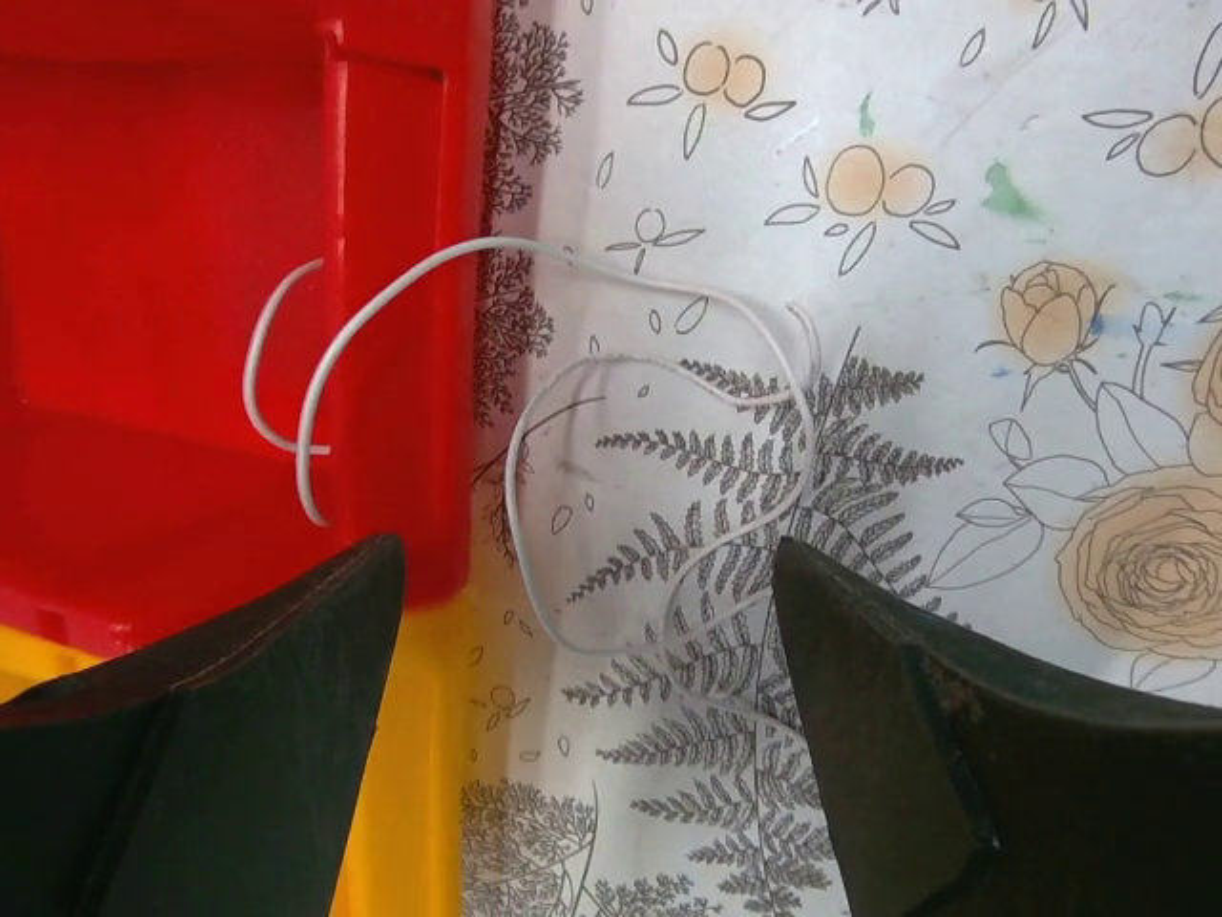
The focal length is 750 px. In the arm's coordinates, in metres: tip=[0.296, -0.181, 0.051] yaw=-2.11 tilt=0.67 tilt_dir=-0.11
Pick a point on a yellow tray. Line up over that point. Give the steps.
Yellow tray: at (401, 870)
Where the gripper would land: (633, 506)
Gap right in the picture ≈ -0.047 m
Gap up in the picture ≈ -0.087 m
Picture right, in the arm's axes = (cos(yaw), sin(yaw)) = (cos(-2.11), sin(-2.11)) = (-0.513, -0.858)
Picture up, in the arm's axes = (-sin(yaw), cos(yaw)) = (0.858, -0.513)
Move = gap right × picture right + gap up × picture up = -0.047 × (-0.513, -0.858) + (-0.087) × (0.858, -0.513) = (-0.051, 0.085) m
Target = tip + move = (0.296, -0.181) + (-0.051, 0.085) = (0.245, -0.096) m
Distance to move = √((-0.051)² + 0.085²) = 0.099 m
Lined up to begin with (within 0.02 m)? 0.099 ≥ 0.02, so no
